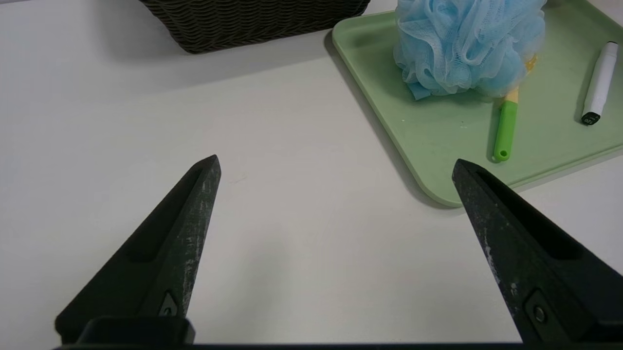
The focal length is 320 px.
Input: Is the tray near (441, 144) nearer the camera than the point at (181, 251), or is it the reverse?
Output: The closer one is the point at (181, 251).
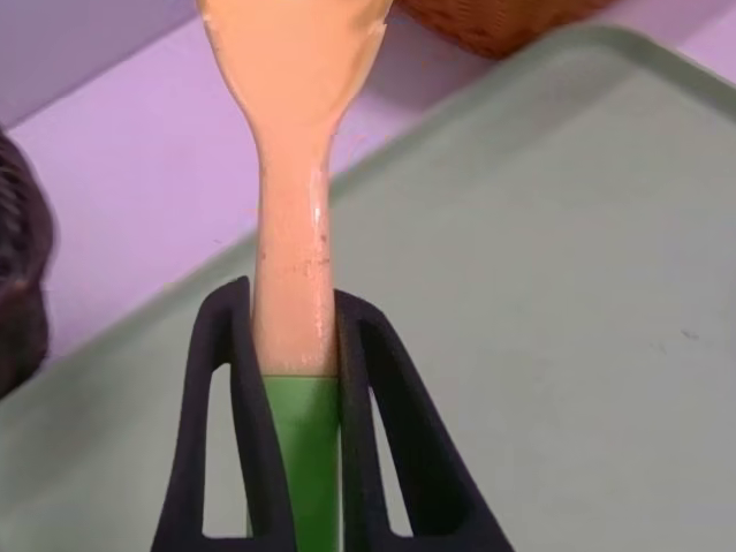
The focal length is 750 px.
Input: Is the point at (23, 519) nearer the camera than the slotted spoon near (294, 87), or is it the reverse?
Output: The closer one is the slotted spoon near (294, 87).
